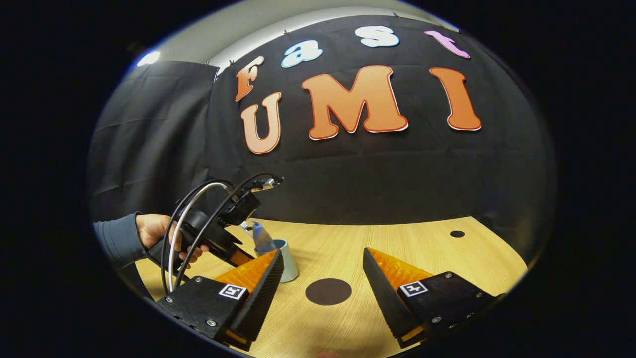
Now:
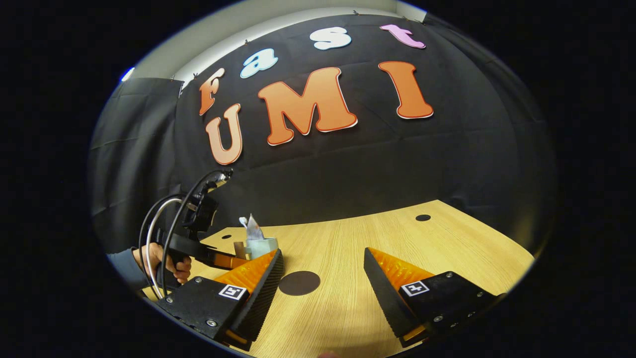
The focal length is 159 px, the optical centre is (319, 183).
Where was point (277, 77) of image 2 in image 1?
[322, 69]
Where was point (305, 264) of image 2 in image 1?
[336, 271]
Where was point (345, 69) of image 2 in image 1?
[396, 69]
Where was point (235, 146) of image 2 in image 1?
[272, 136]
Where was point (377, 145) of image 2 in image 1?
[424, 153]
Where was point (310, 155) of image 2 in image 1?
[354, 154]
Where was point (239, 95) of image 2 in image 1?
[280, 84]
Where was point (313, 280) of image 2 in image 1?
[344, 290]
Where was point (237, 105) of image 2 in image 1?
[278, 94]
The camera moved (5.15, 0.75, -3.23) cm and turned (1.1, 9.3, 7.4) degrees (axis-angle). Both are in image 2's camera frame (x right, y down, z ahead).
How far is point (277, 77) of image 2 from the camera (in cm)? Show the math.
Same point in image 1: (322, 69)
Lens distortion: too large to triangulate
Estimated depth ≈ 52.9 cm
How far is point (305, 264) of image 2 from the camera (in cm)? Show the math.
Same point in image 1: (336, 271)
Lens distortion: too large to triangulate
Estimated depth ≈ 35.4 cm
